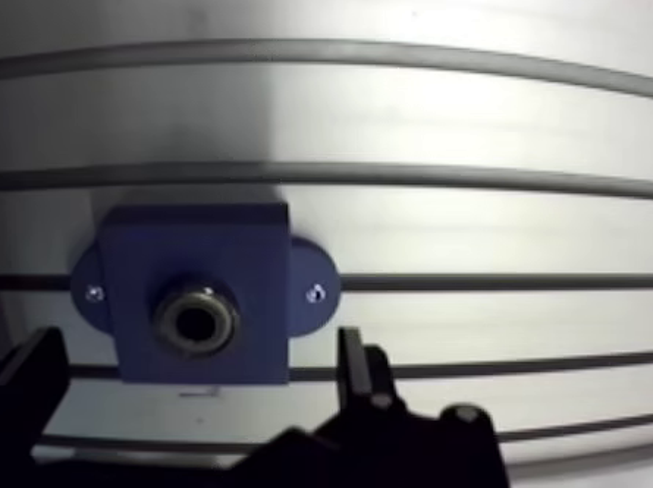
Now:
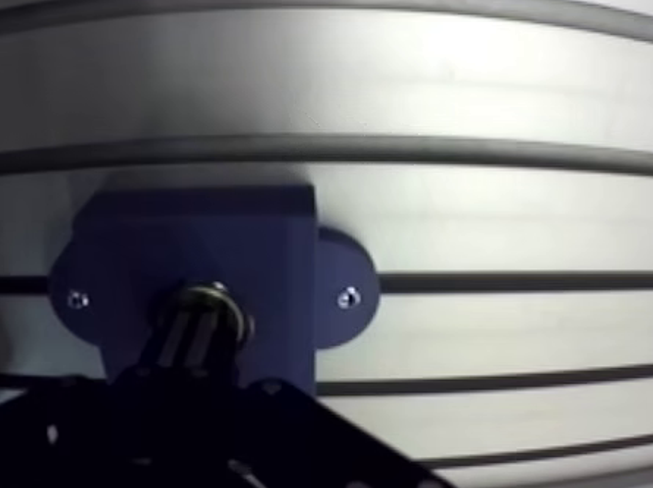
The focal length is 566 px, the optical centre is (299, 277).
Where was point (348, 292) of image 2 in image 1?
[315, 289]
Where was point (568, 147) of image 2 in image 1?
[497, 170]
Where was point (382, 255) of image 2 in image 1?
[343, 260]
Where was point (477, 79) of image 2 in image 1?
[419, 118]
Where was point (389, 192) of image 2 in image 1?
[348, 208]
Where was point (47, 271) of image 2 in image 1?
[69, 271]
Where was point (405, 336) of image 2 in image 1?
[364, 328]
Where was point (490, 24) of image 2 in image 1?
[430, 73]
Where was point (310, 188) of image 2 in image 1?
[284, 205]
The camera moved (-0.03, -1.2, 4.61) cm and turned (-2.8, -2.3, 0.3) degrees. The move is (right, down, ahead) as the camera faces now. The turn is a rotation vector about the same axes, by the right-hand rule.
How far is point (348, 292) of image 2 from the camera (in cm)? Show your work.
Same point in image 1: (315, 289)
Lens distortion: small
Without the rotation = (315, 289) rotated by (2.8, 2.3, -0.3) degrees = (338, 261)
Parallax in y = 261 - 292 = -31 px
Pixels from centre = 261 - 277 = -16 px
Depth = (focal length * move down - pixels from centre * move ahead) / parallax = (566 * (-1.2) - (-16) * 4.61) / (-31) = (-679.2 - (-73.76)) / (-31) = -605.44 / (-31) = 19.5 cm
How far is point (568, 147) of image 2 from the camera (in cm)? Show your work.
Same point in image 1: (497, 170)
Lens distortion: too large to triangulate
Depth ≈ 18.0 cm
